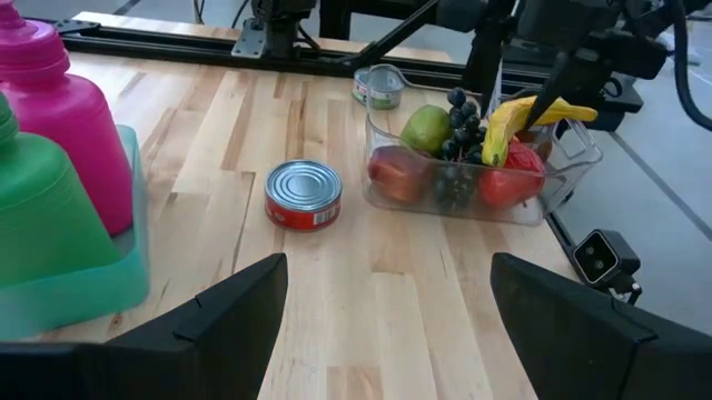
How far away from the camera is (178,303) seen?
0.312 metres

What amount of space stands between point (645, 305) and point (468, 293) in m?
1.740

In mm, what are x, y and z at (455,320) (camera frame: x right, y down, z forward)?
(90, 109, 336)

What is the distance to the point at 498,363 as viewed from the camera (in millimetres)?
311

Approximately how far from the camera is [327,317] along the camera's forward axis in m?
0.322

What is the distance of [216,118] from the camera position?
1.709ft

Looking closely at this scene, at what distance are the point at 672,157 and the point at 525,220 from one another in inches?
117.37

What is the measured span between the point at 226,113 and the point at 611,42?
1.541ft

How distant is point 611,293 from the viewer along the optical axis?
1.201ft

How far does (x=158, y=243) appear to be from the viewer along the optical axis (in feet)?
1.159

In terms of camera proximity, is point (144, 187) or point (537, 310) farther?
point (144, 187)

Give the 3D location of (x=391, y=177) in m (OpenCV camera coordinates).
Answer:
(0.036, -0.030, 0.405)

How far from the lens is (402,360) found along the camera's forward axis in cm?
30.3

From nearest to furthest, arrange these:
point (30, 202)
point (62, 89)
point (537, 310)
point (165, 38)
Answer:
point (537, 310) → point (30, 202) → point (62, 89) → point (165, 38)

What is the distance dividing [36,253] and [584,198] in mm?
2430

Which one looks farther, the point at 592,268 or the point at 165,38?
the point at 165,38

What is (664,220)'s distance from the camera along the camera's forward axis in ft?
6.721
